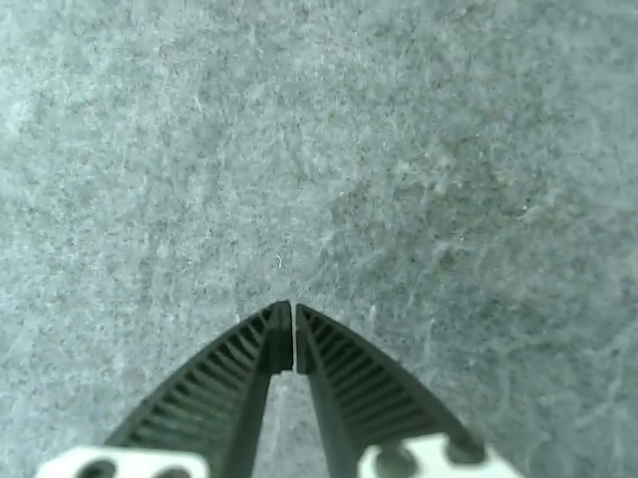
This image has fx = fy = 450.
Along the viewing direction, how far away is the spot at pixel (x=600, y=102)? The depth is 19 cm.
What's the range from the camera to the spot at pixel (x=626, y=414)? I'd estimate 18 cm.
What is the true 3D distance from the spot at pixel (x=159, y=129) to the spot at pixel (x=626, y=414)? approx 22 cm
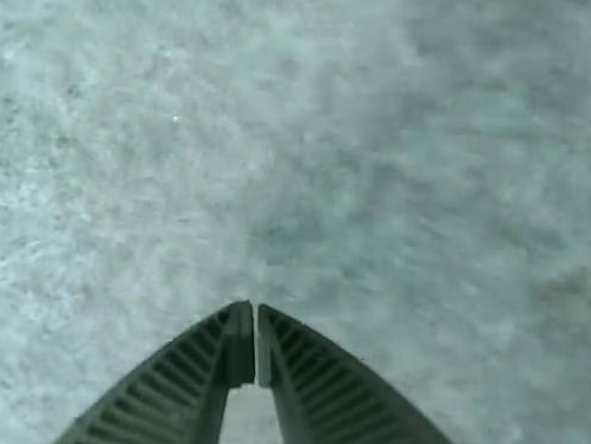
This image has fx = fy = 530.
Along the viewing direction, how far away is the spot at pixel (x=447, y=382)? The depth is 15 cm.
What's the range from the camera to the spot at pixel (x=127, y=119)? I'd estimate 12 cm.
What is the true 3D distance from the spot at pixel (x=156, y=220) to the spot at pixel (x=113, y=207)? approx 1 cm
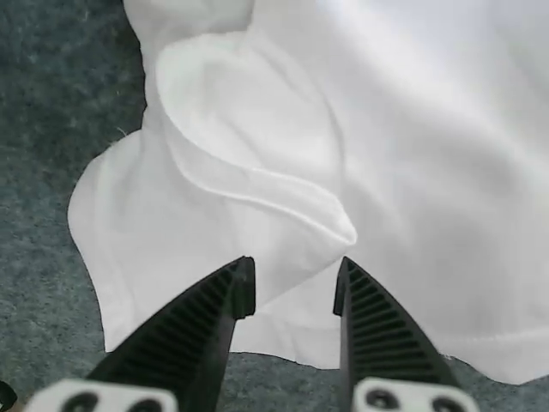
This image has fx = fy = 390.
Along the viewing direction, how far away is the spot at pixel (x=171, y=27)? The depth is 14 cm.
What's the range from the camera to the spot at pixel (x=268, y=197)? I'd estimate 17 cm.
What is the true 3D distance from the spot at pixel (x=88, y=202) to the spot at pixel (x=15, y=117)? approx 4 cm
